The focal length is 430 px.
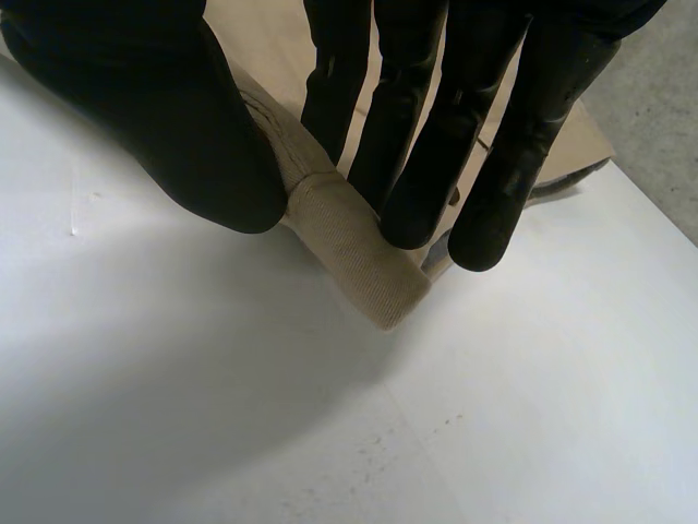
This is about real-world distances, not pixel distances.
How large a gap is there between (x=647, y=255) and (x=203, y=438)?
16.81 inches

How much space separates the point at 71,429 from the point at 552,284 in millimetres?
249

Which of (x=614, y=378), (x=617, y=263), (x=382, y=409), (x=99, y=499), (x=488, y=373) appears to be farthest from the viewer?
(x=617, y=263)

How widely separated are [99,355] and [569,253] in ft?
0.955

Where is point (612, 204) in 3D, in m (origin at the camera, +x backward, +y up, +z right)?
(-0.438, 0.055, 0.275)

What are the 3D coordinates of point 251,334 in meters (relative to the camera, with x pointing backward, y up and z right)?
(-0.140, -0.025, -0.031)

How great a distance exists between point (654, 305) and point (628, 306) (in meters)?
0.049

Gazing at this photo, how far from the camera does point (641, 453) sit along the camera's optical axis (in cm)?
20.8

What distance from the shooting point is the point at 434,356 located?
17.5 cm

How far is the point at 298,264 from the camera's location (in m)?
0.166

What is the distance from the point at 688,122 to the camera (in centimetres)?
50.0

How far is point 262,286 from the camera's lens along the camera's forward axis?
0.152m

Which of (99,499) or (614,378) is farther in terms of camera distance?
(614,378)

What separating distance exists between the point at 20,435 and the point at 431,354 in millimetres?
134

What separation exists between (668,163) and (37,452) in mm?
649

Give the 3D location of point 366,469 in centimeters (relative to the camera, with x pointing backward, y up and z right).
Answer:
(-13.3, -6.6, 0.7)

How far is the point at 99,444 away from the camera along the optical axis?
10.4 cm

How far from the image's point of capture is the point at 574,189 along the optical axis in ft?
1.316

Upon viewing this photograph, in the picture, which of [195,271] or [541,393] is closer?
[195,271]

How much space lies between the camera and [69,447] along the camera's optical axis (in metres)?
0.102

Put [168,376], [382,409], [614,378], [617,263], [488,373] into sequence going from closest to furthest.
1. [168,376]
2. [382,409]
3. [488,373]
4. [614,378]
5. [617,263]

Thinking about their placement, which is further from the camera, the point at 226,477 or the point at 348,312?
the point at 348,312

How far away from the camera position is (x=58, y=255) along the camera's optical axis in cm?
12.6
